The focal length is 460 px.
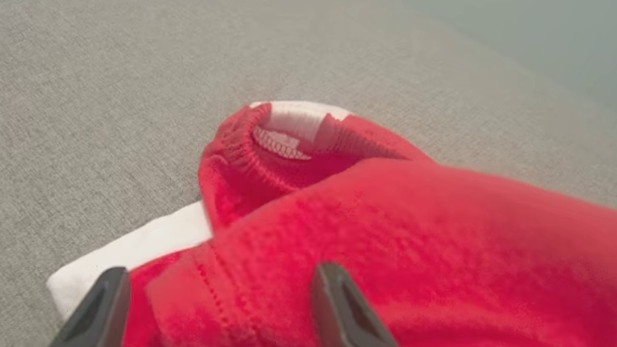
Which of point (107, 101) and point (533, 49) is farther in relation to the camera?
point (533, 49)

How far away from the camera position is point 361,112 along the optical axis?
25.9 centimetres

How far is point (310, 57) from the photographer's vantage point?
0.296m

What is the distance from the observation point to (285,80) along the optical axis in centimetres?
26.9

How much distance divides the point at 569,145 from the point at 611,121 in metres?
0.069

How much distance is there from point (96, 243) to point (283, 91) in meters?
0.136

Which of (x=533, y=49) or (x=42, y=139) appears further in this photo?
(x=533, y=49)

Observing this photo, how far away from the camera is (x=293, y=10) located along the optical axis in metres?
0.345

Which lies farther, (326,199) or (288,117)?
(288,117)

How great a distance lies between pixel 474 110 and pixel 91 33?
22.7 cm

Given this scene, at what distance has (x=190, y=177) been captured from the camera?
0.649ft

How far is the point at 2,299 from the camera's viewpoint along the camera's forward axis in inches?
5.60

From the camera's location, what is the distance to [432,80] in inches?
12.26

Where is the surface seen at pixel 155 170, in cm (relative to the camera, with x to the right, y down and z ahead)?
(-6.7, -0.2, 19.7)

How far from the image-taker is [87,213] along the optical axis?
6.81 inches

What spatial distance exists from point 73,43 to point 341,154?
0.607ft

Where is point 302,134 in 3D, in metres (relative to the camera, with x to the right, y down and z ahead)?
(-0.003, -0.013, 0.163)
